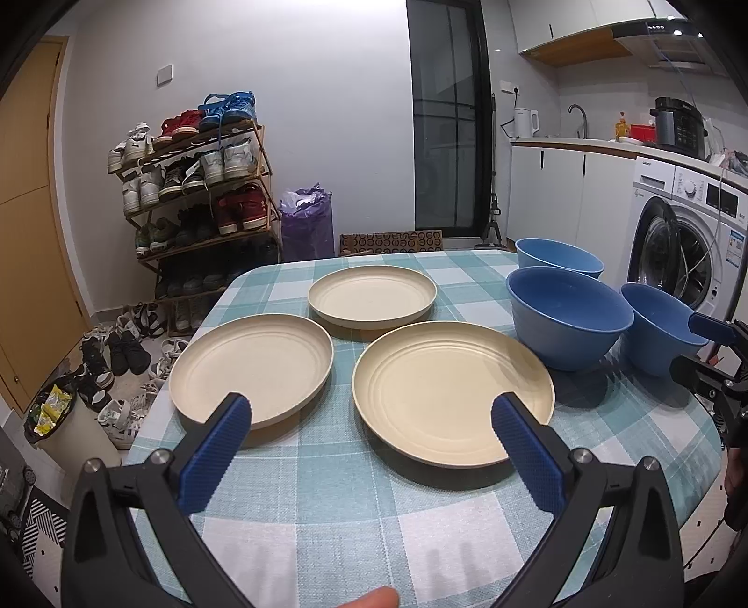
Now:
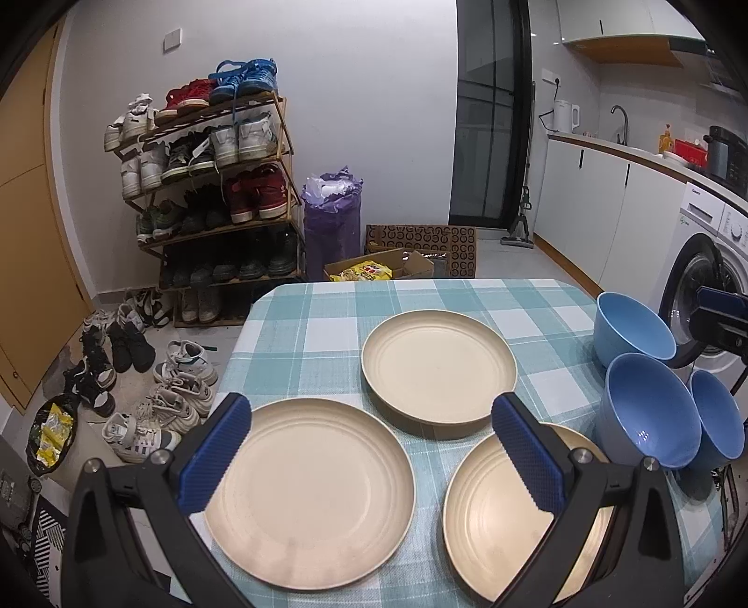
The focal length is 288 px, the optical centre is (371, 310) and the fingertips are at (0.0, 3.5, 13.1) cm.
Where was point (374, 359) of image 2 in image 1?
[319, 296]
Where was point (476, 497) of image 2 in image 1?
[389, 374]
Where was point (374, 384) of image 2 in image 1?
[317, 310]
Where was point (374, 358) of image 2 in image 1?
[319, 295]
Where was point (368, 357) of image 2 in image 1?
[315, 295]
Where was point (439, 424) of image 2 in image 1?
[364, 324]
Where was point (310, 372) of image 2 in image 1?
[270, 311]
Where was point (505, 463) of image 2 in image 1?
[421, 353]
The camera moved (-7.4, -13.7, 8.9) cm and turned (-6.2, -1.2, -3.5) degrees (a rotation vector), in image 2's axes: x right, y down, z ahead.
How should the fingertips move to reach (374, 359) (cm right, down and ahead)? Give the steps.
Match in image 1: (319, 296)
Lens distortion: small
Without the rotation = (319, 296) rotated by (6.2, 1.2, 3.5) degrees = (327, 262)
Shift in y = 262 - 359 = -97 px
Pixels from centre = 262 - 310 = -48 px
Depth = (focal length · move down - pixels from centre · move ahead) / shift = (288 · (-13.7) - (-48) · 8.9) / (-97) = (-3945.6 - (-427.2)) / (-97) = -3518.4 / (-97) = 36.3 cm
Right of the camera = (x - centre x) · depth / focal length = (374 - 371) · 36.3 / 288 = 0.4 cm
Down from the camera = (y - centre y) · depth / focal length = (359 - 310) · 36.3 / 288 = 6.2 cm
From the fingertips = (right, down, depth) - fingertips = (0.4, 6.2, 36.3) - (0.0, 3.5, 13.1) = (0.4, 2.7, 23.2) cm
Would the fingertips close on that exact spot? no
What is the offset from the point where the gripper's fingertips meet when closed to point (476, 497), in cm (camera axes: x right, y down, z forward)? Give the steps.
Match in image 1: (389, 374)
Lens distortion: too large to triangulate
Depth ≈ 21.2 cm
Right of the camera ≈ 9.7 cm
Down from the camera ≈ 17.3 cm
From the fingertips = (right, down, depth) - fingertips = (9.7, 17.3, 21.2) - (0.0, 3.5, 13.1) = (9.7, 13.8, 8.1) cm
Would the fingertips close on that exact spot? no
